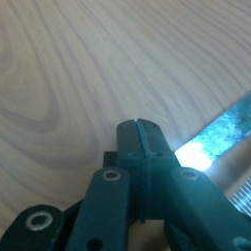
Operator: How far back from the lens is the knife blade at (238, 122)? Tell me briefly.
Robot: Depth: 11.2 centimeters.
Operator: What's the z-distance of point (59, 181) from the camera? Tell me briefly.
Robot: Estimated at 11.3 centimeters.
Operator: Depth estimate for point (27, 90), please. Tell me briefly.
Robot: Around 12.2 centimeters.
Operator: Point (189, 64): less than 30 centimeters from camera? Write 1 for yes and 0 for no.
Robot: 1
